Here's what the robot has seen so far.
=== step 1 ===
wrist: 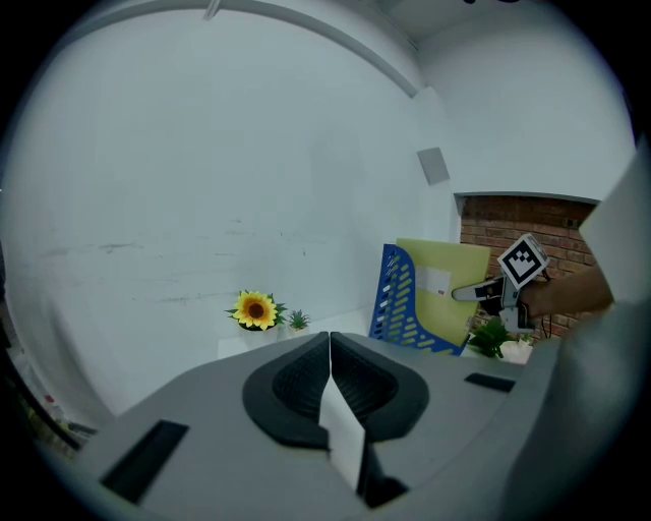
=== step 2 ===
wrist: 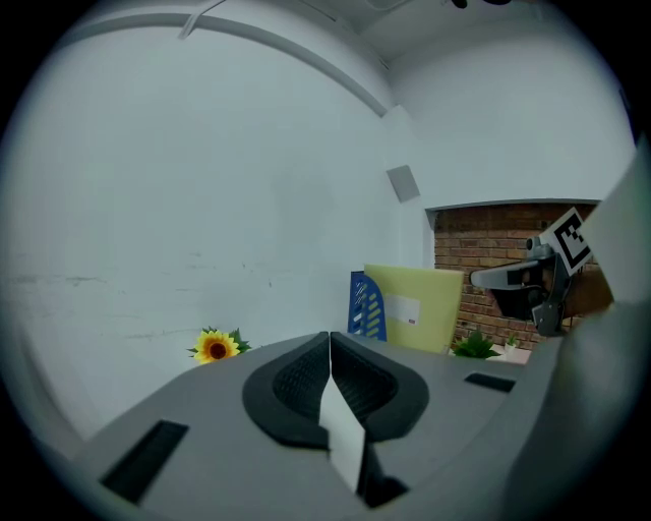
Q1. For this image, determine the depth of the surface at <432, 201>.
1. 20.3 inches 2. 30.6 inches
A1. 2.

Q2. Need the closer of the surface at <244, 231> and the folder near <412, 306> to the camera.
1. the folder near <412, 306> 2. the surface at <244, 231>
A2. 1.

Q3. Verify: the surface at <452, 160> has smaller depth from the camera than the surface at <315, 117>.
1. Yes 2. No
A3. 2.

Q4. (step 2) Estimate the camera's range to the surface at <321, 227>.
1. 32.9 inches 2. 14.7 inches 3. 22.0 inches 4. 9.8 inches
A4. 3.

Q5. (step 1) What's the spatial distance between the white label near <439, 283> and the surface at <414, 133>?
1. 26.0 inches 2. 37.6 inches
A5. 2.

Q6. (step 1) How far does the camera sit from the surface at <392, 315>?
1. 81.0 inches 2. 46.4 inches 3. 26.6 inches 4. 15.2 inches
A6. 4.

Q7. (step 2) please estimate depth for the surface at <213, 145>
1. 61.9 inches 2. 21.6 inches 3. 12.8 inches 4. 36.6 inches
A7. 3.

